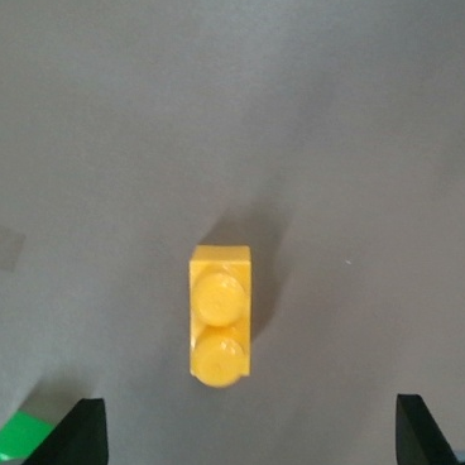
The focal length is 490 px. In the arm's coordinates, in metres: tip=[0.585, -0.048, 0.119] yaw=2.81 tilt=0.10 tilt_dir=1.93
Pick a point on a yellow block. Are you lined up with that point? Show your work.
Yellow block: pixel (220, 269)
Where the gripper would land: (252, 314)
Offset right in the picture ~ -0.016 m
Offset up in the picture ~ 0.024 m
Picture right, in the arm's axes = (cos(yaw), sin(yaw)) = (cos(2.81), sin(2.81)) = (-0.946, 0.326)
Picture up, in the arm's axes = (-sin(yaw), cos(yaw)) = (-0.326, -0.946)
Move = offset right * picture right + offset up * picture up = -0.016 * (-0.946, 0.326) + 0.024 * (-0.326, -0.946) = (0.007, -0.028) m
Goal = tip + move = (0.585, -0.048) + (0.007, -0.028) = (0.592, -0.076) m
Length of the move = sqrt(0.007**2 + (-0.028)**2) = 0.029 m
Lined up (within 0.02 m)? 0.029 >= 0.02, so no
